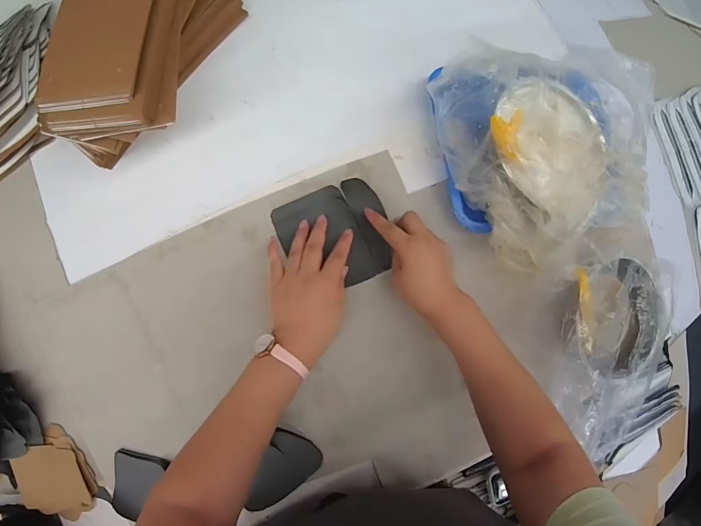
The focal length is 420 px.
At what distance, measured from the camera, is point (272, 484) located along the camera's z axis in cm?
46.9

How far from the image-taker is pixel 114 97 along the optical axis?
344 mm

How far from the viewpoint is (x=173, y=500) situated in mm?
275

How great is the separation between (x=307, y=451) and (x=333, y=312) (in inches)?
7.88

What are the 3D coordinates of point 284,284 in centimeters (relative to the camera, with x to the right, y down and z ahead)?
(-7.2, 2.3, 44.6)

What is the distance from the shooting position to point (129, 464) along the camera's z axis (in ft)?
1.527

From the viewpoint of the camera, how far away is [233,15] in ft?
1.558

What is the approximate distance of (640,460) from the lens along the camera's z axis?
573 millimetres

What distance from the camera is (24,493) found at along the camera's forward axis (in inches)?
16.35

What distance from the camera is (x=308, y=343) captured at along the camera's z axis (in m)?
0.409

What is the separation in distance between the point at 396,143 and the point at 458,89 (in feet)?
0.443

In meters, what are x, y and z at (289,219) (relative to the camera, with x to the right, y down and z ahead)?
(-0.074, -0.053, 0.501)

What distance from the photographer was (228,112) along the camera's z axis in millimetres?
504

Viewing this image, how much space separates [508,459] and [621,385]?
0.770 feet

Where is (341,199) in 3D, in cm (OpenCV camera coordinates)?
(-1.0, -7.8, 50.6)

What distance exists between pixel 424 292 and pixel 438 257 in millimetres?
42

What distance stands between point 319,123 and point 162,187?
0.717ft

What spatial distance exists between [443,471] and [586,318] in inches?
11.06
